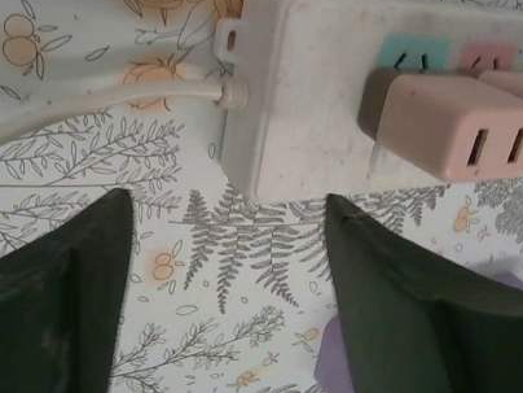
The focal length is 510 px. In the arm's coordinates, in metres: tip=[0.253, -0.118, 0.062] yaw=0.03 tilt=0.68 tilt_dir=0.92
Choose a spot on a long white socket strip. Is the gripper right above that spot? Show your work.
Long white socket strip: at (307, 44)
Spot straight below the gripper: (164, 141)
Offset right in the image ≈ 0.040 m
Offset up in the image ≈ 0.040 m
Image right, in the arm's axes = (cos(yaw), sin(yaw)) = (cos(0.03), sin(0.03)) = (1.000, 0.030)
Image up, in the arm's axes = (-sin(yaw), cos(yaw)) = (-0.030, 1.000)
Move = offset right × image right + offset up × image up = 0.040 × (1.000, 0.030) + 0.040 × (-0.030, 1.000) = (0.039, 0.041) m
Target = tip + move = (0.253, -0.118) + (0.039, 0.041) = (0.292, -0.077) m
Distance to move = √(0.039² + 0.041²) = 0.057 m
Lined up (within 0.02 m)? 0.057 ≥ 0.02, so no
